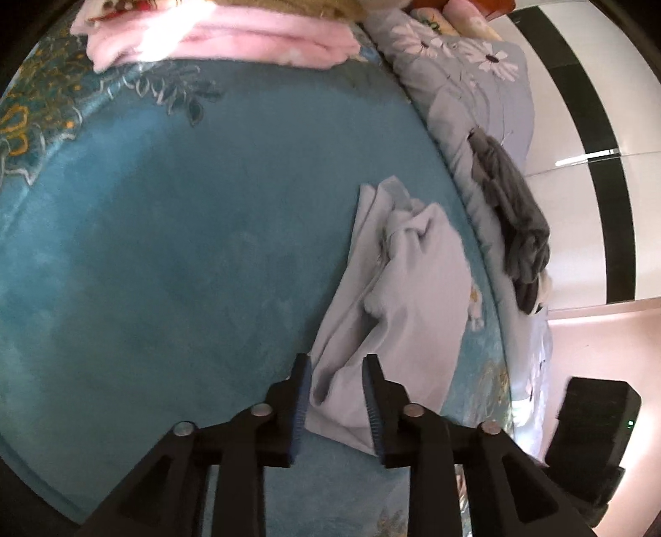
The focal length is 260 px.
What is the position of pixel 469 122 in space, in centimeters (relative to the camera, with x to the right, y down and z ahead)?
(30.9, -33.3, 44.2)

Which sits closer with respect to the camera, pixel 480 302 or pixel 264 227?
pixel 264 227

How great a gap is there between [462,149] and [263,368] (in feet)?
1.636

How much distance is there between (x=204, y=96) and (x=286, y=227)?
5.42 inches

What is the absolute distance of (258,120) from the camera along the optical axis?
0.621 ft

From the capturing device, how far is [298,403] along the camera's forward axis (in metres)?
0.078

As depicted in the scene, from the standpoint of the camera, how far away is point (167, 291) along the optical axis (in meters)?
0.130

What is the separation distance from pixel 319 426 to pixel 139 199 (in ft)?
0.684

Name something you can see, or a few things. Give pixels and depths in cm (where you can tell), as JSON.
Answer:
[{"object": "grey garment", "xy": [511, 207], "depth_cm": 38.8}, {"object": "pale lilac garment", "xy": [397, 300]}, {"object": "black box", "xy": [591, 422]}, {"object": "teal bedspread", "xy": [169, 249], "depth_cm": 13.5}, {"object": "floral quilt", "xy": [464, 72]}]

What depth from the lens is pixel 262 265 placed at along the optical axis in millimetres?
175

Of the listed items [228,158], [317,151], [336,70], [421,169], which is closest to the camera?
[228,158]

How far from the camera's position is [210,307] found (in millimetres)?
147

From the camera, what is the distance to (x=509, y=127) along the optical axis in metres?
0.682

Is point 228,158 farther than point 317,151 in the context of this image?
No

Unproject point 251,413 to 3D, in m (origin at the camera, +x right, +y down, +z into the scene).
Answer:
(-0.025, 0.046, 0.069)

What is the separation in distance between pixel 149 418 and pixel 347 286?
0.175 meters

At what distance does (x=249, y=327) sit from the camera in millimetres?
162

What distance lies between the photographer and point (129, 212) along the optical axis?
11.9 centimetres
